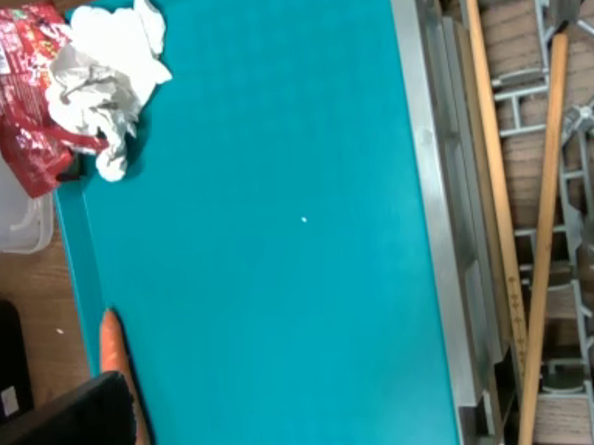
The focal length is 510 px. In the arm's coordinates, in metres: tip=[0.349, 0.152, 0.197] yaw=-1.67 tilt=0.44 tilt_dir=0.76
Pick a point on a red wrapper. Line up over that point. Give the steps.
Red wrapper: pixel (11, 39)
Going straight down, the gripper lands at: (469, 264)
Gap right in the image ≈ -0.330 m
Gap up in the image ≈ 0.120 m
Image right, in the arm's axes = (cos(yaw), sin(yaw)) = (cos(-1.67), sin(-1.67)) = (-0.099, -0.995)
Image up, in the arm's axes = (-sin(yaw), cos(yaw)) = (0.995, -0.099)
Move = gap right × image right + gap up × image up = -0.330 × (-0.099, -0.995) + 0.120 × (0.995, -0.099) = (0.152, 0.316) m
Target = tip + move = (0.349, 0.152) + (0.152, 0.316) = (0.501, 0.468) m
Distance to move = √(0.152² + 0.316²) = 0.351 m
Lined up to begin with (within 0.02 m)? 0.351 ≥ 0.02, so no
